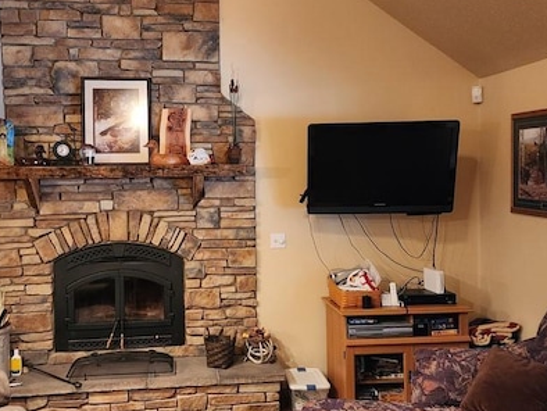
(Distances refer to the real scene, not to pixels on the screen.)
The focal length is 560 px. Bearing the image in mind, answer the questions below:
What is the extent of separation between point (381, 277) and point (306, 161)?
1004 mm

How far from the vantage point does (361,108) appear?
13.3ft

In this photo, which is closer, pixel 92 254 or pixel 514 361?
pixel 514 361

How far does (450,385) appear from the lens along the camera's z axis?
2843 millimetres

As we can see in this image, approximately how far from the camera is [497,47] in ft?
11.8

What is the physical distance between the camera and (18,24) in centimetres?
366

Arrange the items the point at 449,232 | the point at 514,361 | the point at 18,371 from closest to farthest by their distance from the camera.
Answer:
the point at 514,361 → the point at 18,371 → the point at 449,232

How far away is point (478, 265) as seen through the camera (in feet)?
13.9

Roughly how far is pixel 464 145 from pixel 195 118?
198cm

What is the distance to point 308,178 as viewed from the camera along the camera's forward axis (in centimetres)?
370

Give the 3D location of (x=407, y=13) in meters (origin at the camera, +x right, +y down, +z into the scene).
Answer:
(0.90, -1.30, 3.83)

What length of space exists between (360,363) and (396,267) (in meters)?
0.80

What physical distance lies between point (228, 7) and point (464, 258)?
2504 mm

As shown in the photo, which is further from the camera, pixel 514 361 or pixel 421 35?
pixel 421 35

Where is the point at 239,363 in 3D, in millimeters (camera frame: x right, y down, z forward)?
(-232, 1062, 3763)

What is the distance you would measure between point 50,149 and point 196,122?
1.00 metres

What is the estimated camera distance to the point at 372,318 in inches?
143

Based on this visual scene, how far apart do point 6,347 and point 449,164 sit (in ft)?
10.1

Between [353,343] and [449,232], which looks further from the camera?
[449,232]

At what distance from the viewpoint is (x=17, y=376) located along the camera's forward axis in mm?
3482

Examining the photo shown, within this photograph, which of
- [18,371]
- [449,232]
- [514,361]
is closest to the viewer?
[514,361]

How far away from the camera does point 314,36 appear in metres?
3.99

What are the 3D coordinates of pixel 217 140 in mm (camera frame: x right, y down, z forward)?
(-395, -451, 3892)
